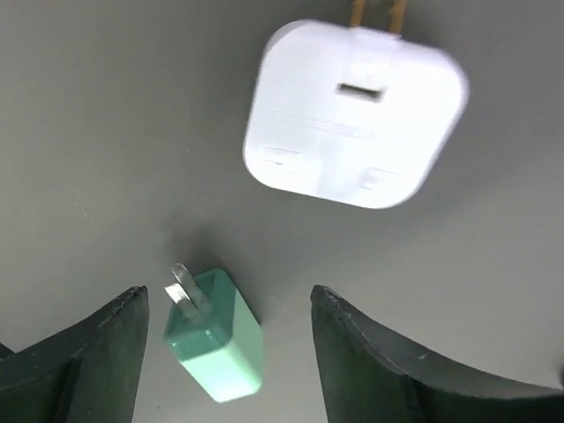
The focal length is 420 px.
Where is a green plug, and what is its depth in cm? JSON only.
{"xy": [214, 336], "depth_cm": 16.7}
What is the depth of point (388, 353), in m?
0.086
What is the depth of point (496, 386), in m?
0.063
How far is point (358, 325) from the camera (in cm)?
10.5
